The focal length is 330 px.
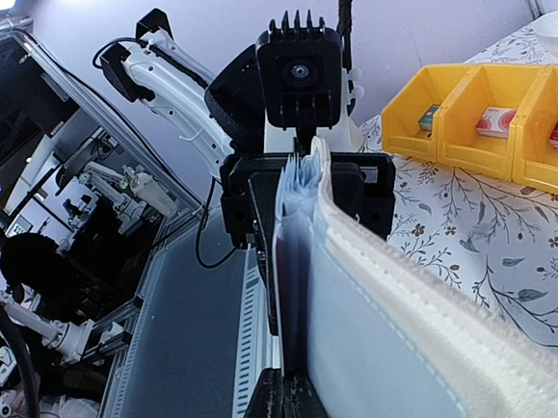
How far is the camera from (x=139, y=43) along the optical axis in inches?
12.35

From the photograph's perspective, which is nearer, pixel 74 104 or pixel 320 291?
pixel 320 291

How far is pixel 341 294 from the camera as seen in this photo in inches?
2.68

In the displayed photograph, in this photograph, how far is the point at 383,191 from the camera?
185 millimetres

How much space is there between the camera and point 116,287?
3300mm

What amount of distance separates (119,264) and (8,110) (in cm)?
314.5

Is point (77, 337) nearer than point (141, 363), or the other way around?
point (141, 363)

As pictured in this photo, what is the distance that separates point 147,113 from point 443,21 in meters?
0.721

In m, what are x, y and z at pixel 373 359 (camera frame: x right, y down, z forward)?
(0.019, 0.030, 0.060)

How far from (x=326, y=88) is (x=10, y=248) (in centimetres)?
292.5

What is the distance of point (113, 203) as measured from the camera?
1318mm

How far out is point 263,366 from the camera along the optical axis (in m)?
0.409

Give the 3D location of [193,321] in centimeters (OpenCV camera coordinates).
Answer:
(-16.6, 21.6, 59.4)

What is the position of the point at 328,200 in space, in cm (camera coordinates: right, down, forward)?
(1.2, -0.2, 8.0)

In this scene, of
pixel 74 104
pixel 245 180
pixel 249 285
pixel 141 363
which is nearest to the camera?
pixel 245 180

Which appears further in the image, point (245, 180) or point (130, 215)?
point (130, 215)

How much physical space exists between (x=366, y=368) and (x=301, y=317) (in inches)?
1.15

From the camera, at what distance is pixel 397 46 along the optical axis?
0.633 metres

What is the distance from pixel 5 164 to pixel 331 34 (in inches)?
209.87

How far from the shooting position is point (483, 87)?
408mm

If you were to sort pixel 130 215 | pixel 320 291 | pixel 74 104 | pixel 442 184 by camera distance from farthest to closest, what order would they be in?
pixel 130 215, pixel 74 104, pixel 442 184, pixel 320 291

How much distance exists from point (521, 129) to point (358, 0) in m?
0.465

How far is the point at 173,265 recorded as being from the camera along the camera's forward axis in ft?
2.705
